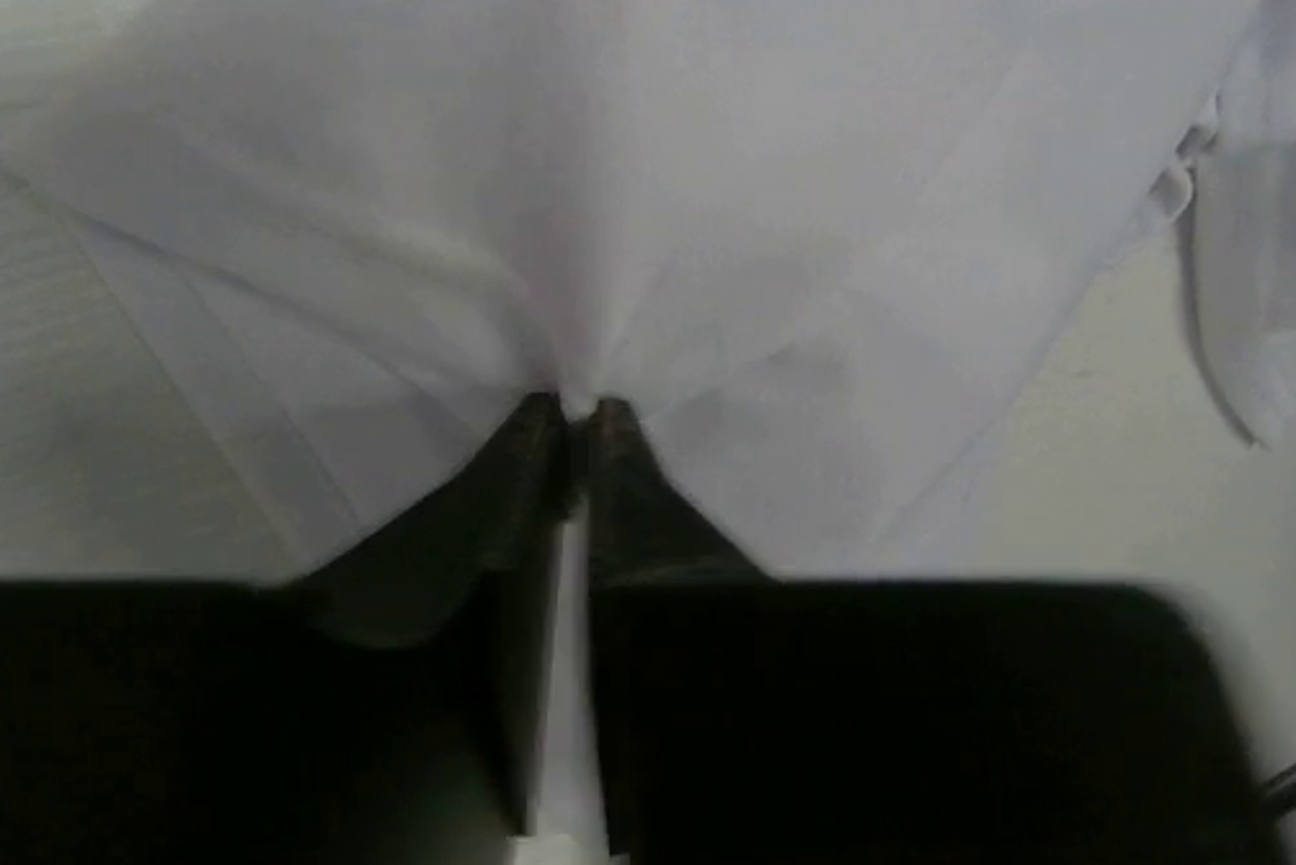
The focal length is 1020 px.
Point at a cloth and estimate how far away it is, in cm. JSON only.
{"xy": [718, 52], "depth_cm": 13.5}
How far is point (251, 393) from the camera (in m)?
0.15
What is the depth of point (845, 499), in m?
0.15
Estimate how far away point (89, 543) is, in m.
0.15
